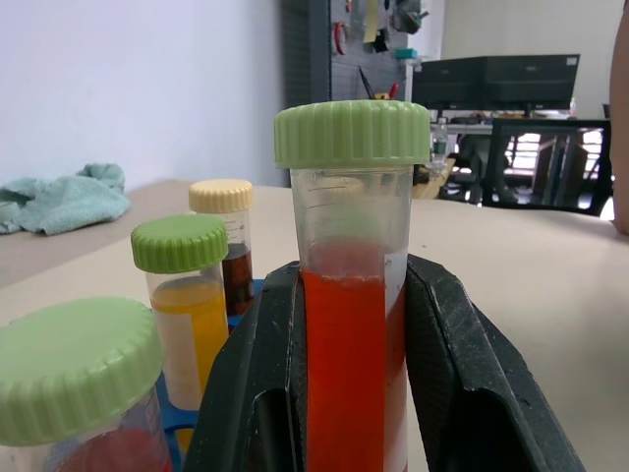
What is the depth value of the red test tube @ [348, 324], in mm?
81
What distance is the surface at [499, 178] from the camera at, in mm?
1392
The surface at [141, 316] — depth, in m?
0.092
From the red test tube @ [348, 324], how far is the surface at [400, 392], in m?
0.023
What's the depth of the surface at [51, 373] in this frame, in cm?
7.5
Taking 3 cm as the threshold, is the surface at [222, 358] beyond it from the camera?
Yes.
